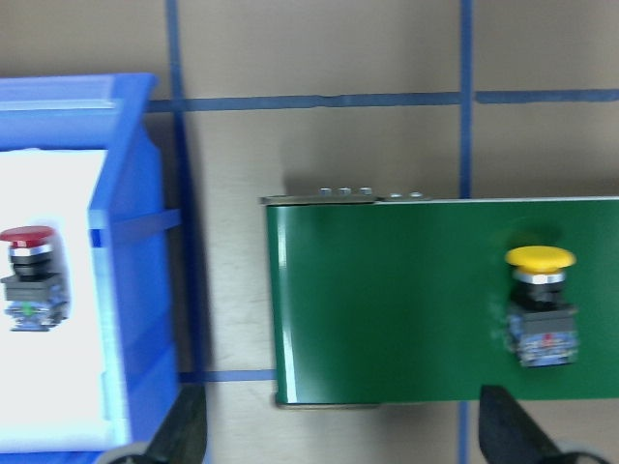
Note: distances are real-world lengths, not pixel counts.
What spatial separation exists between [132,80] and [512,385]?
14.15 inches

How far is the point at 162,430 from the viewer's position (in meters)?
0.117

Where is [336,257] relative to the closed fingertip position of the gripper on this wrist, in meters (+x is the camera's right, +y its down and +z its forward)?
(0.005, -0.040, 0.165)

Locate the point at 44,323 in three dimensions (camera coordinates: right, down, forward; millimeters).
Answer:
(-204, 68, 341)

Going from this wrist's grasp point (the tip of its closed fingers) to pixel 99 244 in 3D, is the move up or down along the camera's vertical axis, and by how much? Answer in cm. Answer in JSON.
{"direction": "up", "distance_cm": 5.2}

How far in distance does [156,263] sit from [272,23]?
0.217m

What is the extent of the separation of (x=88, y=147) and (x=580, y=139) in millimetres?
404

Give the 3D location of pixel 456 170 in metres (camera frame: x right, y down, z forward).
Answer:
(0.123, -0.054, 0.382)

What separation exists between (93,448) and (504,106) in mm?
454

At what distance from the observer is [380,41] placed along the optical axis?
369 mm

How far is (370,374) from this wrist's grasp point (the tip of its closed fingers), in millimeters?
187

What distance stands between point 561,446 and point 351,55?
15.89 inches

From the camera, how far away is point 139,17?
14.45 inches

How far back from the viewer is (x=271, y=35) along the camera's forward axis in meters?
0.369

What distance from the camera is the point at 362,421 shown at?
41.6 cm

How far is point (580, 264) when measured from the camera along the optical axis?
1.076 ft

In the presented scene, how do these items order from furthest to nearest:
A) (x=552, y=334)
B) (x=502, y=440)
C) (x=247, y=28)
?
1. (x=247, y=28)
2. (x=552, y=334)
3. (x=502, y=440)

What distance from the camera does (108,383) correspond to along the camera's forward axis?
267 millimetres

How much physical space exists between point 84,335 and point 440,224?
0.982 ft

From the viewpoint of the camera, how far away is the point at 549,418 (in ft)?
1.361

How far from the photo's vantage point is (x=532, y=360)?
31.9cm

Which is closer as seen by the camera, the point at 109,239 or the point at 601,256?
the point at 109,239

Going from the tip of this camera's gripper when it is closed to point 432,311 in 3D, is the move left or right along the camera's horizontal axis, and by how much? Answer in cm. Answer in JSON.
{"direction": "right", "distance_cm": 7.7}

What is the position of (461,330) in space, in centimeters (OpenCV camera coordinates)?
(11.2, 7.2, 33.4)

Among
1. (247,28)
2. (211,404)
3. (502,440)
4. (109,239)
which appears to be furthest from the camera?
(211,404)

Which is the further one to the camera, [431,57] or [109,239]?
[431,57]

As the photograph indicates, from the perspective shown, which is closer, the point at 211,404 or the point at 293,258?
the point at 293,258
